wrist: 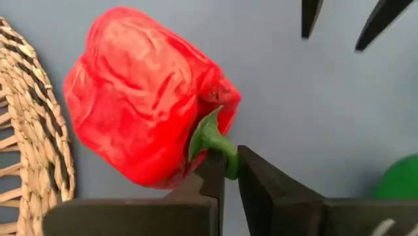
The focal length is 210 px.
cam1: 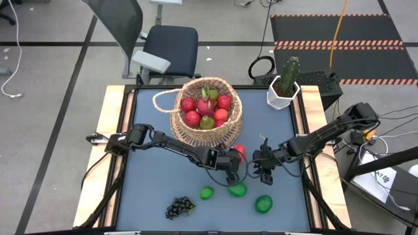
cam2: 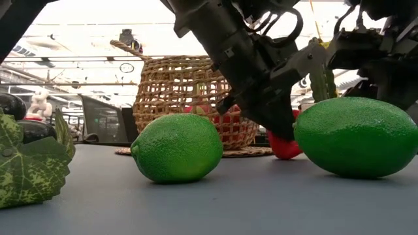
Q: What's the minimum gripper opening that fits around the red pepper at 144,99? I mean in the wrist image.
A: 8.7 centimetres.
